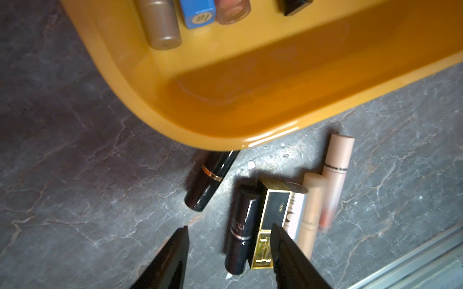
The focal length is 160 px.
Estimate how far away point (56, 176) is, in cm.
11.9
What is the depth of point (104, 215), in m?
0.132
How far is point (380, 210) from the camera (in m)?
0.198
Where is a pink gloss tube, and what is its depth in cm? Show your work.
Location: (336, 160)
Endpoints: (320, 230), (343, 135)
Size in pixels = √((343 − 320)² + (230 − 135)²) = 98 px
Actual size ≈ 9.2 cm
Depth = focal length × actual size / size in pixels = 160 × 9.2 / 98 = 15.0 cm
